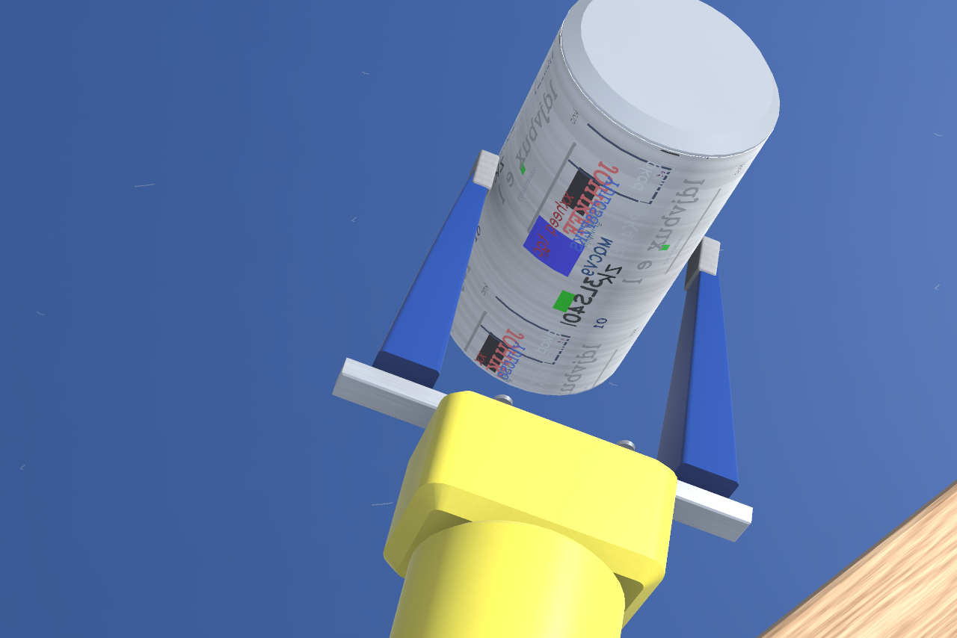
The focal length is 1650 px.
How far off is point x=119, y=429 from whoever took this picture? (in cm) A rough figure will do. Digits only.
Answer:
140
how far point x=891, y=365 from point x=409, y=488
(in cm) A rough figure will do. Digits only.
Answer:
102
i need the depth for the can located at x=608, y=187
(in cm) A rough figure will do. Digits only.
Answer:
46
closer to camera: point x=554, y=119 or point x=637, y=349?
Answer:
point x=554, y=119
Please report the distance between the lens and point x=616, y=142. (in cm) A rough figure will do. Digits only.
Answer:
44
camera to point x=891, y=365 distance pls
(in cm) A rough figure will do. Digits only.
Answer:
137
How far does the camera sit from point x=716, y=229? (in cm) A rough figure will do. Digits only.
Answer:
140
